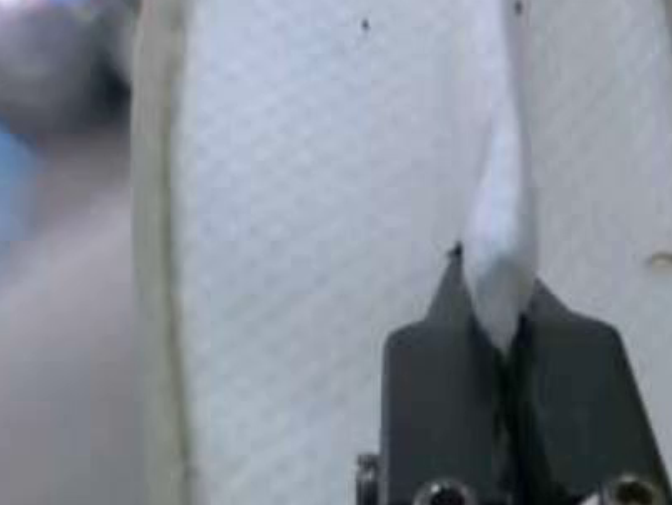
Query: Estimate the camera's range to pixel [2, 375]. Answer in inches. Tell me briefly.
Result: The camera sees pixel [2, 375] at a depth of 71.6 in.
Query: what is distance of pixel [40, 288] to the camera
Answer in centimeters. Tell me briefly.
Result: Relative to the camera, pixel [40, 288] sits at a depth of 229.2 cm.
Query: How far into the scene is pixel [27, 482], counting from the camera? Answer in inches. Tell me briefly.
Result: Along the camera's viewing axis, pixel [27, 482] is 53.3 in out.
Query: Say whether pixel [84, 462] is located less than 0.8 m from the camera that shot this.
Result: No
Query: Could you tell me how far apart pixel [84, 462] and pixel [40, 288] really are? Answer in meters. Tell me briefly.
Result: The vector from pixel [84, 462] to pixel [40, 288] has a length of 1.050 m.
